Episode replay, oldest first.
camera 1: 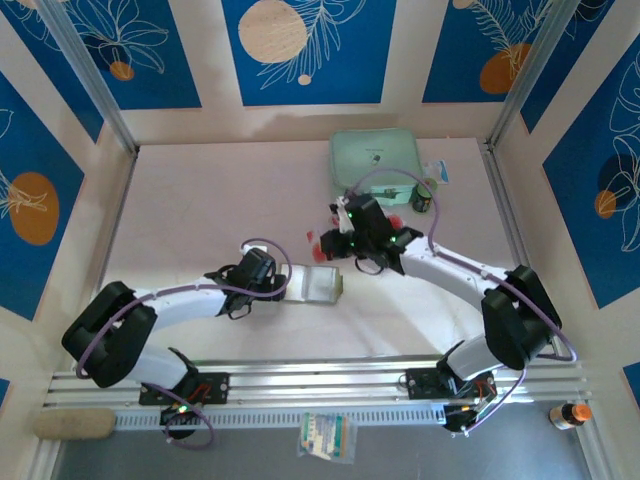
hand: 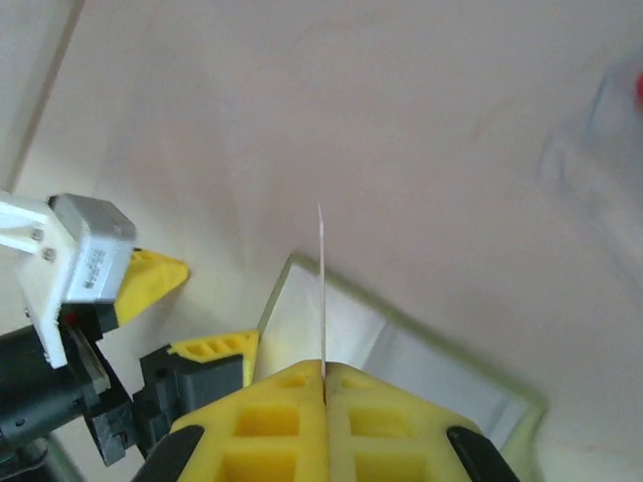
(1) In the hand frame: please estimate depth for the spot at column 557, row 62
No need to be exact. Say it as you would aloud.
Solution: Twenty centimetres.
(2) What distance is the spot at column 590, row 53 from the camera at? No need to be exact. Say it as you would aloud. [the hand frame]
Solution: Nineteen centimetres.
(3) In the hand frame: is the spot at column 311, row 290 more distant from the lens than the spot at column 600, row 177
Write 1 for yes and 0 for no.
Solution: 1
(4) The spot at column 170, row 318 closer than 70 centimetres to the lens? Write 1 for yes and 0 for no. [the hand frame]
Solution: 1
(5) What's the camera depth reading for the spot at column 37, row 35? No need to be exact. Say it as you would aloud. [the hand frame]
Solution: Fifty-three centimetres.
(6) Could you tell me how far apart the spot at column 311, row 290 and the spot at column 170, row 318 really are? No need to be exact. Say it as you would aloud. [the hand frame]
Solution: Thirteen centimetres.
